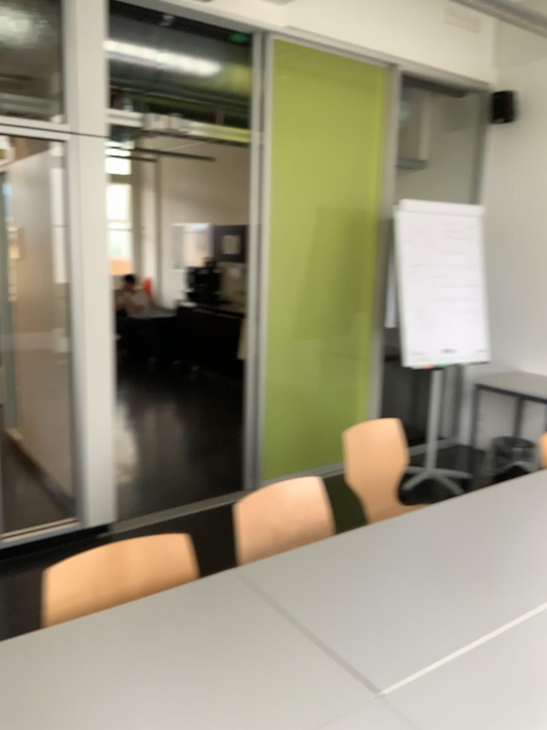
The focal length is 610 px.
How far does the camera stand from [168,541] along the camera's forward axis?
1.74 m

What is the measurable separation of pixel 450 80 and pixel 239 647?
425 centimetres

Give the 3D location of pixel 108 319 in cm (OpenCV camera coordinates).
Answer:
(-89, -20, 334)

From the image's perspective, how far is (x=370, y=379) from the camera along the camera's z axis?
4.60 meters

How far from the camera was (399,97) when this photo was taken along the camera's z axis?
476cm

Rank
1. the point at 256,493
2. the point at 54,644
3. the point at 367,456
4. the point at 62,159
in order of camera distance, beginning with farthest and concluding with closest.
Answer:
the point at 62,159, the point at 367,456, the point at 256,493, the point at 54,644

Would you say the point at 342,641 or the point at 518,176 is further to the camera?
the point at 518,176

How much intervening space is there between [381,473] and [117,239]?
180cm

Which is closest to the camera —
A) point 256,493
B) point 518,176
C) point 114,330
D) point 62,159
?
point 256,493

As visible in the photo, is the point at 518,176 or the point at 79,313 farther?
the point at 518,176

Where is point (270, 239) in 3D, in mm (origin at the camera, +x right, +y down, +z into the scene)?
(-11, -743, 3883)

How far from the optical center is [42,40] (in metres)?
3.15

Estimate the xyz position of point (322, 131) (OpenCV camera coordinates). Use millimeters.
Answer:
(320, -1456, 3961)

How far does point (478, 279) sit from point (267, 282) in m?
1.49

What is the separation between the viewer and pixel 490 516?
210 centimetres

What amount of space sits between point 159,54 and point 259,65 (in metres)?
0.60

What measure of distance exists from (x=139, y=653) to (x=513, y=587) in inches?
39.2

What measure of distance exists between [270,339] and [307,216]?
84cm

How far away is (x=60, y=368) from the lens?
13.9 ft

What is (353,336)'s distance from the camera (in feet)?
14.6

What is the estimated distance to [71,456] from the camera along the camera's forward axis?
3922 millimetres

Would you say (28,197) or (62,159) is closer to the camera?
(62,159)

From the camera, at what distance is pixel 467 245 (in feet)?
13.6
